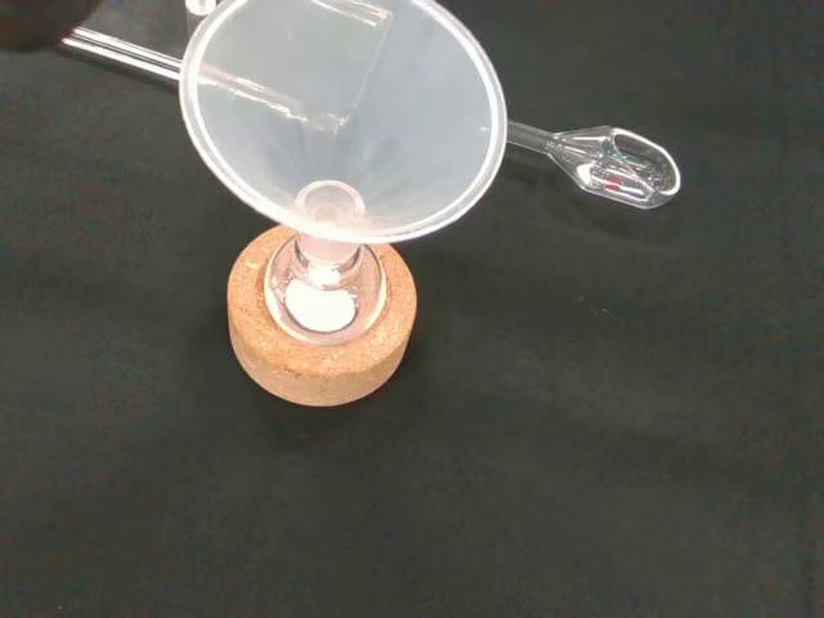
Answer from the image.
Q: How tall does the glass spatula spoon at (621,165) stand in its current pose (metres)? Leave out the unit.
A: 0.023
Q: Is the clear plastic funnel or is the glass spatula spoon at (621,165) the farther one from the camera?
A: glass spatula spoon
